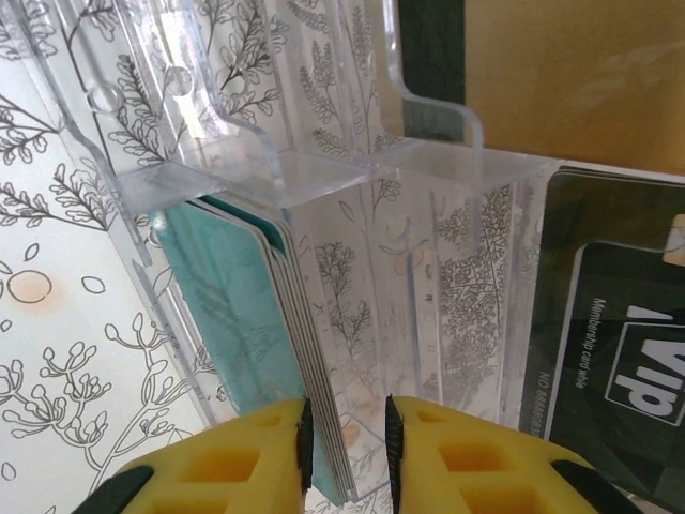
**Question:** So how far away from us is the surface at 252,251 in this picture?
**Answer:** 8 centimetres.

**Question:** How far is the surface at 574,431 located from the surface at 227,138?
**Answer:** 12 centimetres.

**Question:** Can you tell how far the surface at 227,138 is from the camera?
**Answer:** 12 centimetres.

**Question:** Based on this photo, what's the distance between the surface at 93,94 and the surface at 252,251?
**Answer:** 6 centimetres.

